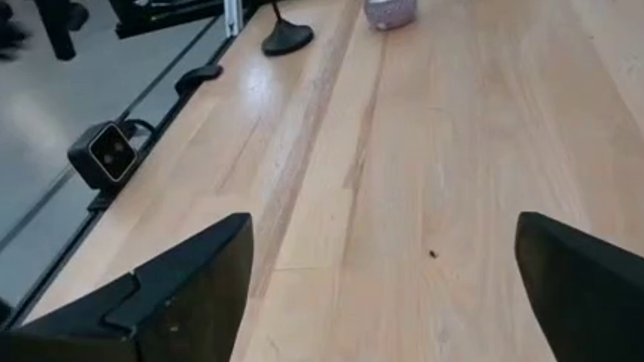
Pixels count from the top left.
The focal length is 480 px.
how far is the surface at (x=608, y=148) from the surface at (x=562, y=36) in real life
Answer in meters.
0.166
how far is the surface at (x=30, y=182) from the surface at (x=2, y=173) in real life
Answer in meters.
0.284
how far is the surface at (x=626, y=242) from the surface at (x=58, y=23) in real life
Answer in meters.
0.781
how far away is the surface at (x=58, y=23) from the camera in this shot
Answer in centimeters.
72.2
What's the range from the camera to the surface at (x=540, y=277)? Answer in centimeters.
9.5
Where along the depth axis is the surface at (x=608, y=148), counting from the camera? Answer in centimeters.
30.2
